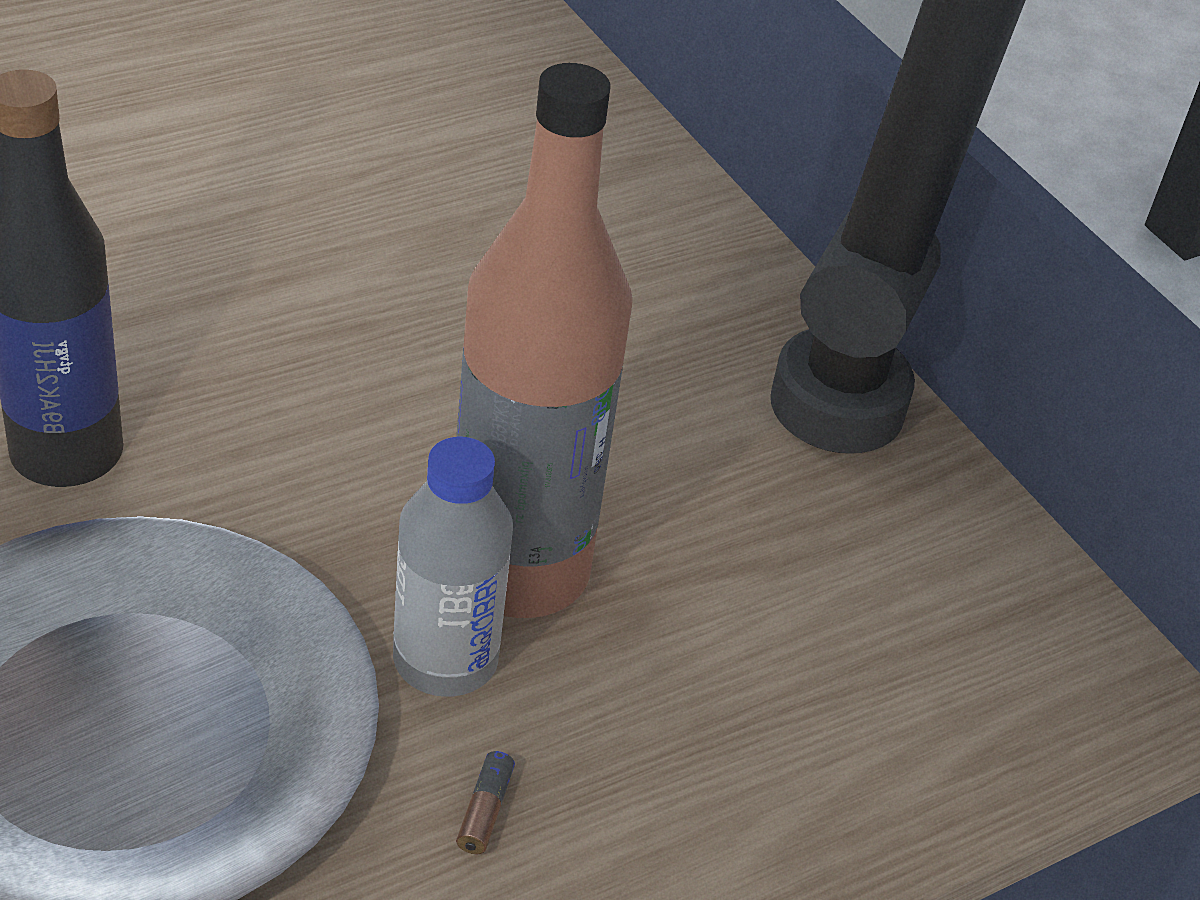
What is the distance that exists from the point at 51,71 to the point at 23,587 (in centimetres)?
46.7

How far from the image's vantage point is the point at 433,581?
890mm

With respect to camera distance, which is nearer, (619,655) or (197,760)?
(197,760)

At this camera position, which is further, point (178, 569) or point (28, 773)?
point (178, 569)

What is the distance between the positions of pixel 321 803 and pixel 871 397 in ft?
1.31

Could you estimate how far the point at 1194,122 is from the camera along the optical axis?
2.37 metres

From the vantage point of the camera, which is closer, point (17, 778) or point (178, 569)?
point (17, 778)

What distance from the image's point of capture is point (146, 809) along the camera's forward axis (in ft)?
2.88

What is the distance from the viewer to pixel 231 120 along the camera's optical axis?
49.82 inches

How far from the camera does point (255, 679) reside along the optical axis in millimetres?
938

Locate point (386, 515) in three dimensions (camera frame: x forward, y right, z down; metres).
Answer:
(1.030, -0.114, 0.035)

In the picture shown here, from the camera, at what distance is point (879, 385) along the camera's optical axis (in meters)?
1.09

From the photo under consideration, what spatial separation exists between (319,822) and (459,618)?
0.374 feet

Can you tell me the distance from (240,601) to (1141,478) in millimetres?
469

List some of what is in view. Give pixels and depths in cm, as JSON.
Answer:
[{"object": "battery", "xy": [485, 802], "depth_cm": 88.9}]

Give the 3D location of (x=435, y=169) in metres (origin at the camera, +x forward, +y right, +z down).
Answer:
(1.251, -0.107, -0.182)

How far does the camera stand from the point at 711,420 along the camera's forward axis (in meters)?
1.11

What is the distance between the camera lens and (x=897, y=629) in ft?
3.32
